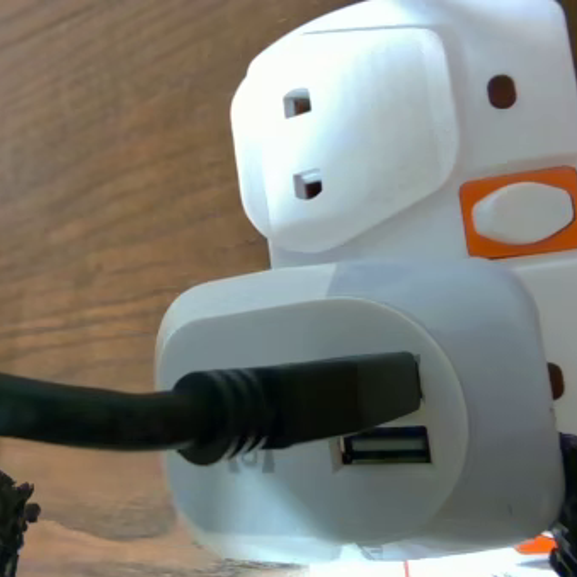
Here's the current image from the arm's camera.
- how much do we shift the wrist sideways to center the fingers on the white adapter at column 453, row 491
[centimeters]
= right 2.7
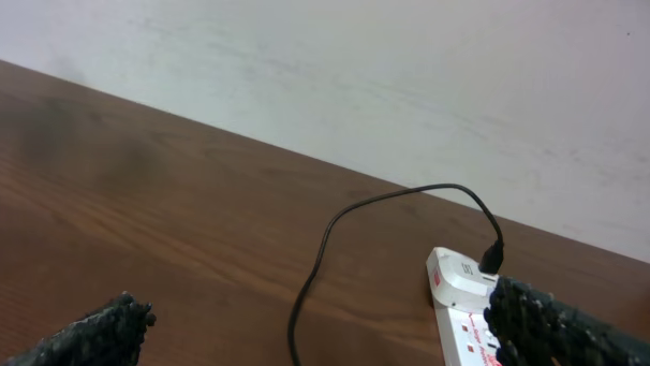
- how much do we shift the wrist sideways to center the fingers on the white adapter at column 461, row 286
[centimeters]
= right 14.2
